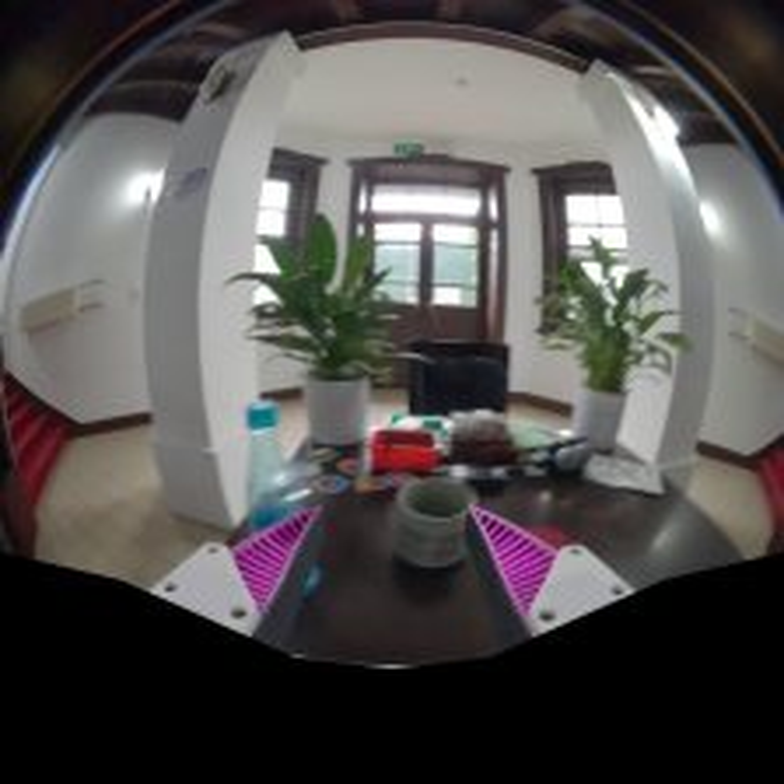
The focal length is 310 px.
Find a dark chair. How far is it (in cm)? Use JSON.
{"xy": [453, 376], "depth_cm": 124.3}
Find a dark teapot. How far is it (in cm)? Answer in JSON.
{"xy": [484, 435], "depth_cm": 64.8}
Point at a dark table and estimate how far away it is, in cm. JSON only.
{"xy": [369, 603], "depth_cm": 28.8}
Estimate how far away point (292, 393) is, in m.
3.648
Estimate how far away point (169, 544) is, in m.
1.075
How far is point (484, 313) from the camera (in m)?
3.531
